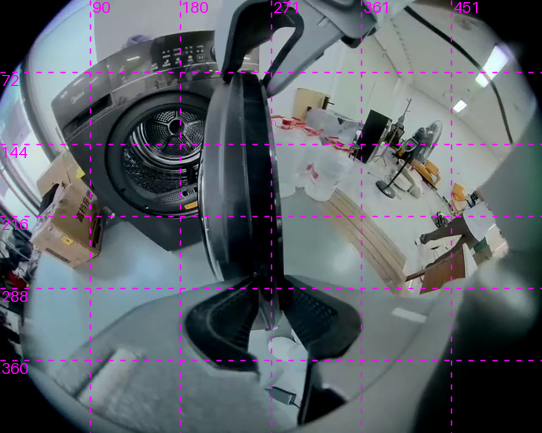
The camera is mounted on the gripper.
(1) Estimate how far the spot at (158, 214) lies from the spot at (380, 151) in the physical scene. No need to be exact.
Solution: 172 inches.
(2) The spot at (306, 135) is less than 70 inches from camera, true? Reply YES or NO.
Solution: YES.
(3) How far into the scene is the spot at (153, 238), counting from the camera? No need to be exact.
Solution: 21 inches.
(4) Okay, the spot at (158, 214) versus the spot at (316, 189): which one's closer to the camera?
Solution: The spot at (158, 214).
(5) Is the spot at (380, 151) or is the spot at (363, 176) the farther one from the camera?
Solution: The spot at (380, 151).
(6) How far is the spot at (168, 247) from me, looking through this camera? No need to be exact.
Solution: 25 inches.
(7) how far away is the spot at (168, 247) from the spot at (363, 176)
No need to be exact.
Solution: 106 inches.
